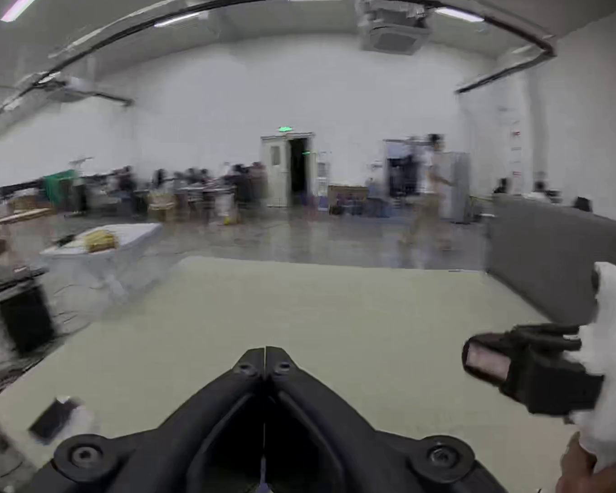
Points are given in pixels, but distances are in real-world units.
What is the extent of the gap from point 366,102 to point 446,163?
268.8cm

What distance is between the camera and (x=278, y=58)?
237.41 inches

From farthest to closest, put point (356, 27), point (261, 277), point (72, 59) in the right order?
point (356, 27)
point (72, 59)
point (261, 277)

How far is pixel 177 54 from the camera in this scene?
5.913m

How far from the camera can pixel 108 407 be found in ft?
1.390

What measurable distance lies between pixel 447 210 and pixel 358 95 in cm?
390.8

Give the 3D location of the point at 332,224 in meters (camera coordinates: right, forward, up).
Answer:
(0.529, 5.459, 0.451)

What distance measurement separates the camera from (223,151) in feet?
22.450

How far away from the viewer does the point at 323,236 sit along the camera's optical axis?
14.565ft

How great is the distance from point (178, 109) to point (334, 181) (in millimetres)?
5219

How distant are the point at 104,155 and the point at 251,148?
5.621m

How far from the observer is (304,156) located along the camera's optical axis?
7.053 m

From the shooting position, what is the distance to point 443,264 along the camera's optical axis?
3.255 m

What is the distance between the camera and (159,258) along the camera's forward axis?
2.857 meters

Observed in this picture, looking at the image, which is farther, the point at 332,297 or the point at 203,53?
the point at 203,53

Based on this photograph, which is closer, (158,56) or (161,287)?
(161,287)

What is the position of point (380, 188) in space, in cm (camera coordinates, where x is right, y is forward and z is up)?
(195.3, 659.7, 150.5)
